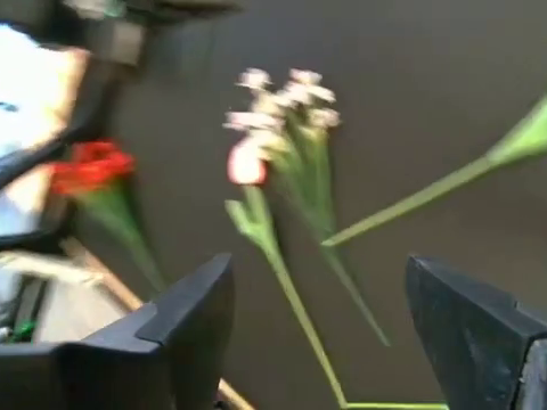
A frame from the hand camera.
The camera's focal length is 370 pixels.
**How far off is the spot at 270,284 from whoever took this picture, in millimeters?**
around 474mm

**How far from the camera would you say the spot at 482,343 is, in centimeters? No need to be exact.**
around 7cm

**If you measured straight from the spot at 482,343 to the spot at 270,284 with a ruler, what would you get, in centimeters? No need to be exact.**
around 41cm

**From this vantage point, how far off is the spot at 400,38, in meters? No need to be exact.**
around 0.38m

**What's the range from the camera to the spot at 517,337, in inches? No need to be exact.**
around 2in

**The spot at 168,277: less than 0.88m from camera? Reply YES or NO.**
YES

